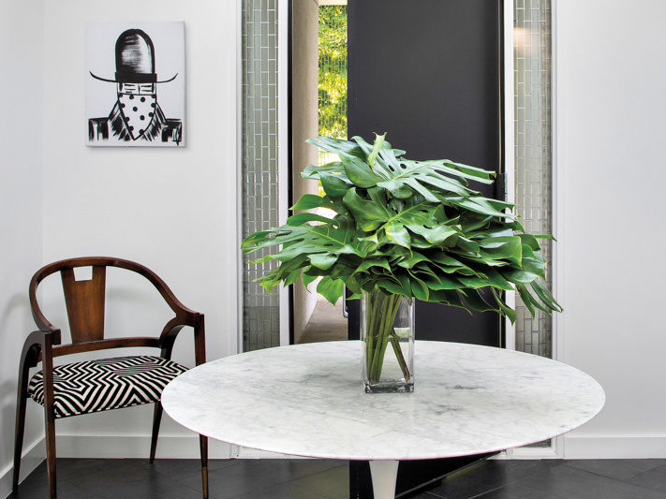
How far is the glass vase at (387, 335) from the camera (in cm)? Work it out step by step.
Opposite edges: (385, 292), (385, 392)
Real span ~ 22.8 cm
Span in pixels = 392 - 292 = 100 px
Focal length ~ 890 px
Depth = focal length * real span / span in pixels = 890 * 22.8 / 100 = 202.9 cm
